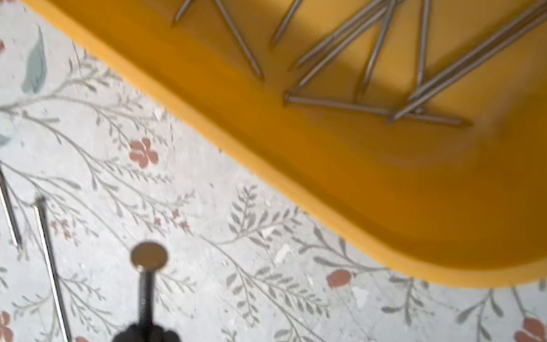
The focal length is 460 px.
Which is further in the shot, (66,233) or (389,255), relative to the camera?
(66,233)

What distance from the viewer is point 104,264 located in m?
0.232

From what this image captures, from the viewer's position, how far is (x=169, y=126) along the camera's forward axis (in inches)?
8.50

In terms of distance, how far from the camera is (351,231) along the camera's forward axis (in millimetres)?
156

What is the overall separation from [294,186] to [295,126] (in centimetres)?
5.8

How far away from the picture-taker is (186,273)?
0.234 meters

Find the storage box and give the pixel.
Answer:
(406, 230)

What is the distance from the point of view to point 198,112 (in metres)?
0.147

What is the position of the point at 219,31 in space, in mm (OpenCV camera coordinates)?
(-24, -58, 202)

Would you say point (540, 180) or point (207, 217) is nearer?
point (540, 180)

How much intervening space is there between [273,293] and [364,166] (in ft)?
0.232

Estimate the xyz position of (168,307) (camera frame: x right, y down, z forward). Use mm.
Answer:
(-54, 62, 238)

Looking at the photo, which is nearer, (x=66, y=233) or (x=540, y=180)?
(x=540, y=180)

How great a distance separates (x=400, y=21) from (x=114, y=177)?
0.473ft

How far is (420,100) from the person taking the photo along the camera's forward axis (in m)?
0.209

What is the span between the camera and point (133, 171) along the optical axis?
22.1 centimetres

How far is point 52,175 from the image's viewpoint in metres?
0.221

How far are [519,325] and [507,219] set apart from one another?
0.073 m
